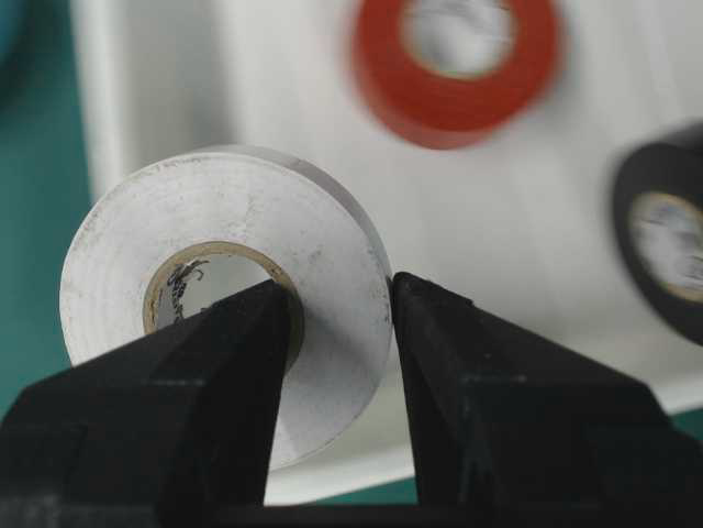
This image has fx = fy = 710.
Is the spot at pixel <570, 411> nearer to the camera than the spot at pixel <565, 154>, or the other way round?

the spot at pixel <570, 411>

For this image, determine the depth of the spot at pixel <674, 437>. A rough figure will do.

8 centimetres

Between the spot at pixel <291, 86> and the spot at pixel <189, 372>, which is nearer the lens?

the spot at pixel <189, 372>

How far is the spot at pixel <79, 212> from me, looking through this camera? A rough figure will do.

24 centimetres

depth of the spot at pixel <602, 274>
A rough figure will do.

26 centimetres

